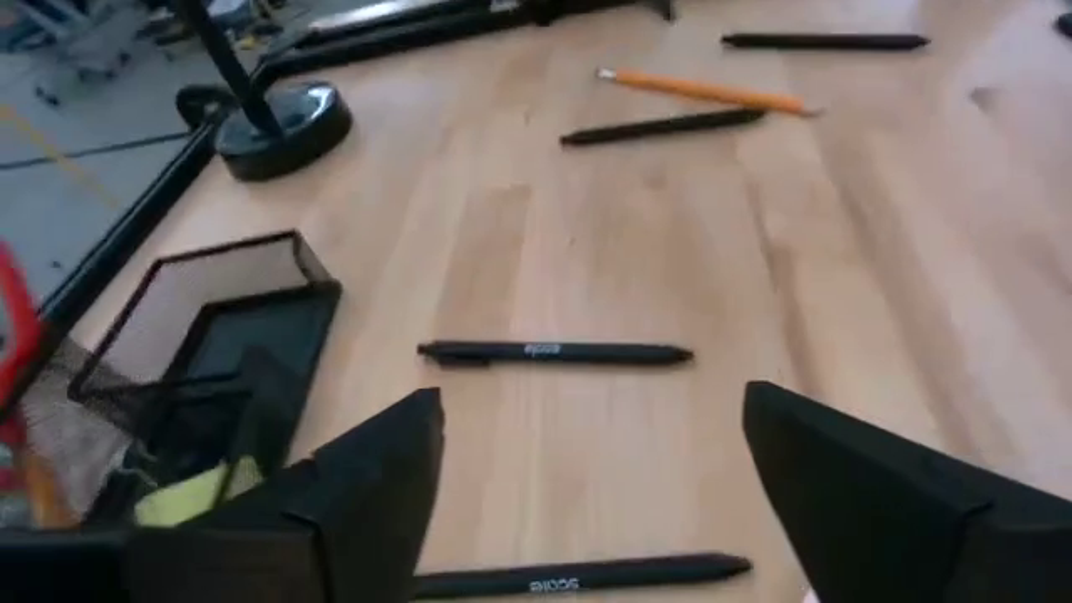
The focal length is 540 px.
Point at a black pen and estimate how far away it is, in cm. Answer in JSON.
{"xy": [453, 352], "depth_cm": 29.3}
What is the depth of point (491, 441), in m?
0.259
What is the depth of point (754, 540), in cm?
20.4
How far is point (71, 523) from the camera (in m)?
0.229
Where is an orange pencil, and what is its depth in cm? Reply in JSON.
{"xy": [664, 84], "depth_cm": 42.5}
